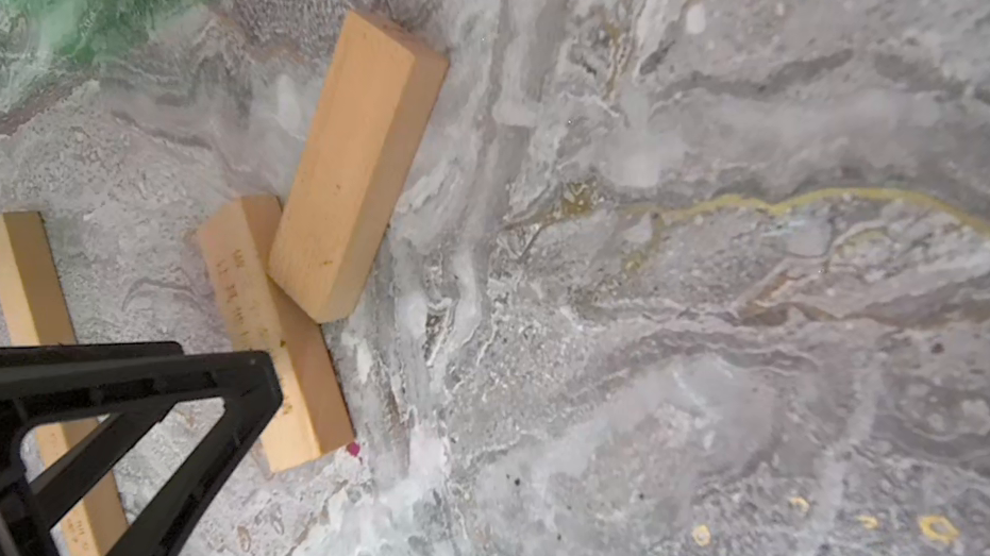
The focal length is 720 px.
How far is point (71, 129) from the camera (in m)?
0.282
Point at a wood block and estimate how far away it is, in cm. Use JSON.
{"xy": [385, 74], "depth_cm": 17.3}
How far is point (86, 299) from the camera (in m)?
0.293
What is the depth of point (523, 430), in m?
0.182
